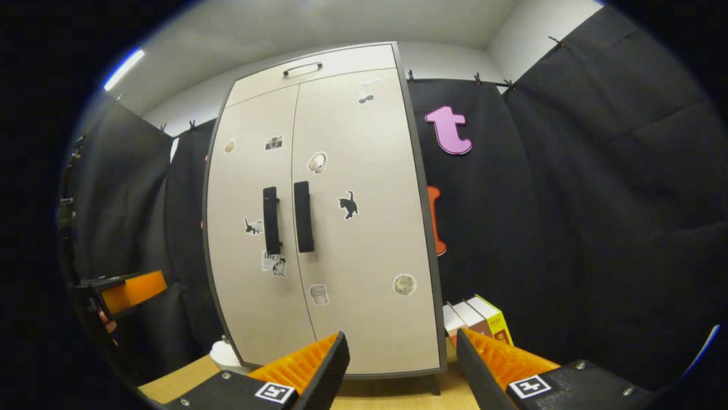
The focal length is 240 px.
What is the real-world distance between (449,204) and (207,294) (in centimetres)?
111.3

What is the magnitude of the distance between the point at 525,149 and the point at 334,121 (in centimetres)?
89.8

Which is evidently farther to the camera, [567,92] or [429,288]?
[567,92]

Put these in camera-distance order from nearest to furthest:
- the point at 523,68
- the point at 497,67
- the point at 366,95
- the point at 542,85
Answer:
the point at 366,95
the point at 542,85
the point at 523,68
the point at 497,67

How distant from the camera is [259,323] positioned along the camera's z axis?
437 millimetres

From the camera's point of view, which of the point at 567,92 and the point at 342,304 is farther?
the point at 567,92

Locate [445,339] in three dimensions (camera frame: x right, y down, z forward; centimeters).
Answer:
(16.4, 32.1, 38.4)

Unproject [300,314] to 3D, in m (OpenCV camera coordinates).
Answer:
(-0.146, 0.259, 0.429)

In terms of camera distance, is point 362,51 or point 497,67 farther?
point 497,67

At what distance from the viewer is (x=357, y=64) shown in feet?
1.718

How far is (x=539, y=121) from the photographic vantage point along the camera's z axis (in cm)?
74.6

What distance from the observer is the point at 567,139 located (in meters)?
0.601

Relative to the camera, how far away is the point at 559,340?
525 mm

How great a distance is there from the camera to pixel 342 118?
0.492 metres

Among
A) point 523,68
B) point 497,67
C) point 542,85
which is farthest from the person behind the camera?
point 497,67

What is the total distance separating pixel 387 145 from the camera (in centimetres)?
46.5

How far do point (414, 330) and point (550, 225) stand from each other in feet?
2.515

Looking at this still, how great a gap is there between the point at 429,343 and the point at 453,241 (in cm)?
53.4

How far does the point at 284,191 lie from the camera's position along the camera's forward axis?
47.8 cm

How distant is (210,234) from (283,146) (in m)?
0.305

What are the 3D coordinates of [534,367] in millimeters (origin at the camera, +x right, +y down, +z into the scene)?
(78, 87, 58)

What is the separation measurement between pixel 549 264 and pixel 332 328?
2.910ft

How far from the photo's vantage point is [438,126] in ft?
3.097
